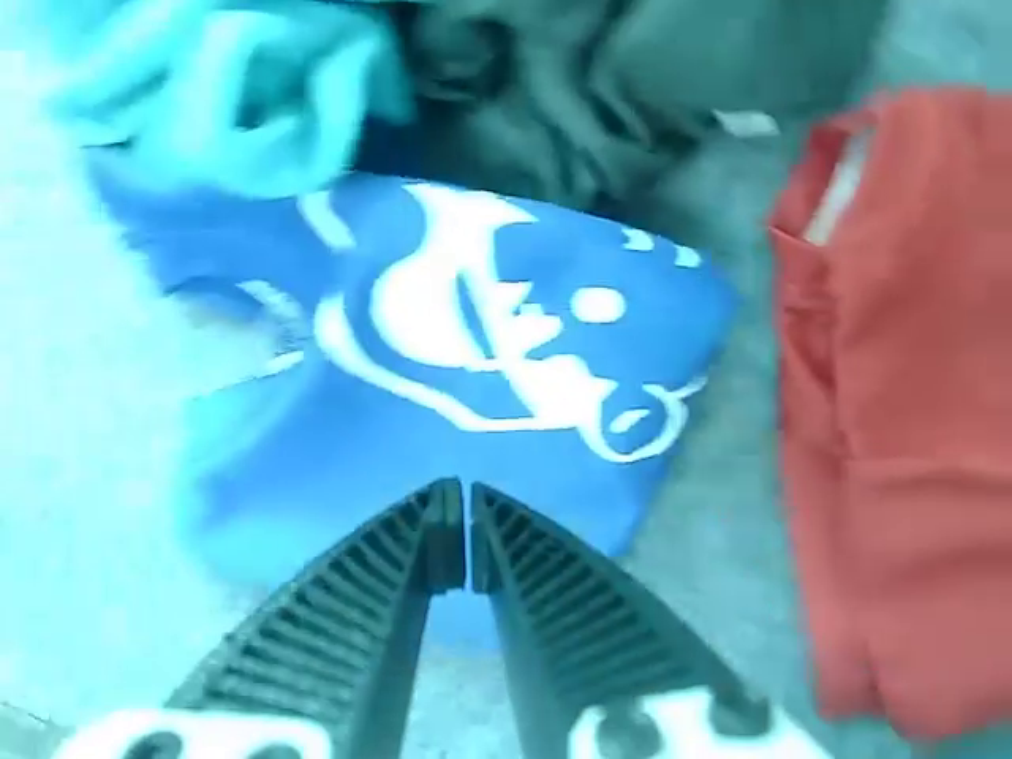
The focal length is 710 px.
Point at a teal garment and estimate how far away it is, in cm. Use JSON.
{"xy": [244, 98], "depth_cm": 19.0}
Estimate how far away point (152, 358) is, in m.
0.289
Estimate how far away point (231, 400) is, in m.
0.244
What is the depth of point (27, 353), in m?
0.298
